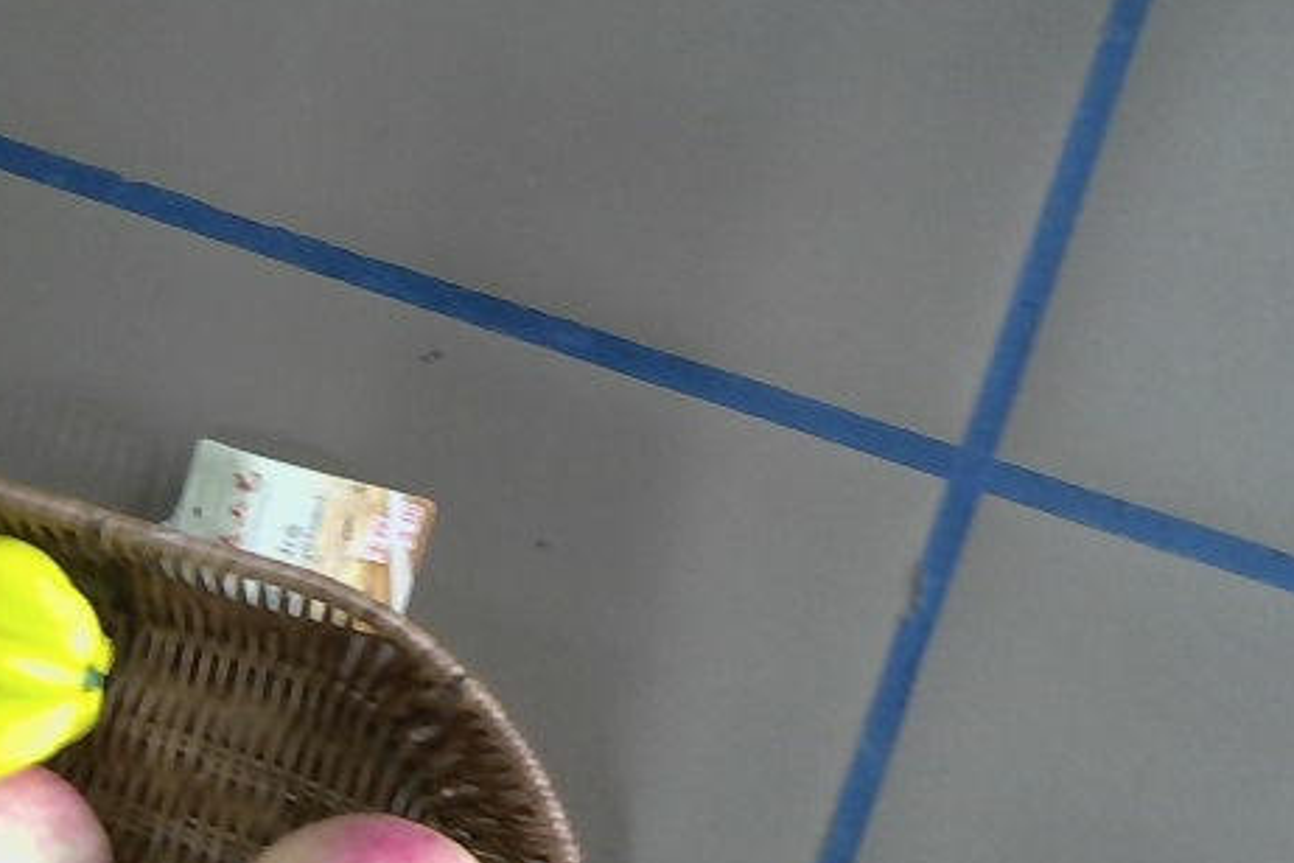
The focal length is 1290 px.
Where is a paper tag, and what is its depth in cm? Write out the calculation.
Pixel: (357, 533)
Edge pixels: (189, 472), (421, 557)
Span in the image = sqrt((421 - 189)^2 + (557 - 472)^2) = 247 px
Actual span ≈ 7.3 cm
Distance from the camera = focal length * actual span / span in the image = 1290 * 7.3 / 247 = 38.1 cm
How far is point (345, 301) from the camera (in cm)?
38.9
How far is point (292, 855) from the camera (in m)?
0.32
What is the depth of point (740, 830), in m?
0.37
